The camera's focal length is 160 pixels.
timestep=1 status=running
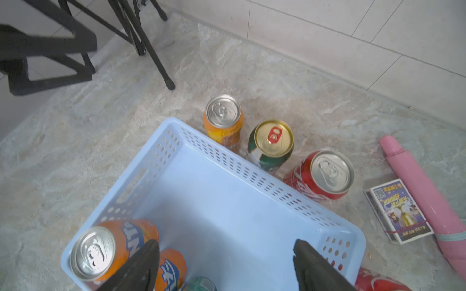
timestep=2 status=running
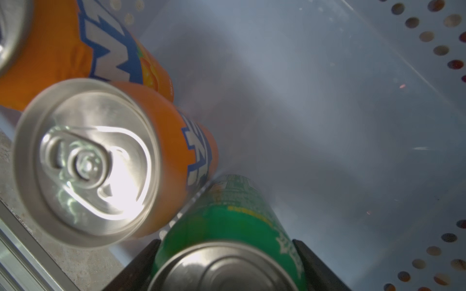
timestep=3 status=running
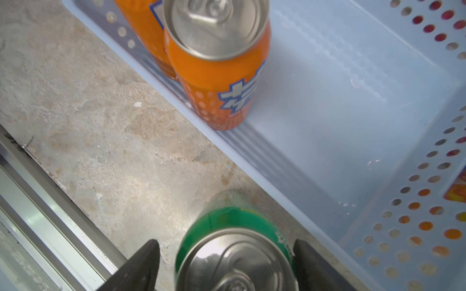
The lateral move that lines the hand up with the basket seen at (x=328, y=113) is 11.9 cm right.
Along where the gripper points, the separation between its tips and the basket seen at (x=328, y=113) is 13.1 cm.
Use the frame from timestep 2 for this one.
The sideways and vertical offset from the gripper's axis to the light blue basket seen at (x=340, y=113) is 10.6 cm right and 5.1 cm up.
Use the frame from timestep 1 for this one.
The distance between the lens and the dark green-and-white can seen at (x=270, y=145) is 23.0 cm.
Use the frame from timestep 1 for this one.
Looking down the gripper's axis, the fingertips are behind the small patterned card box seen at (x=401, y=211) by 14.6 cm.
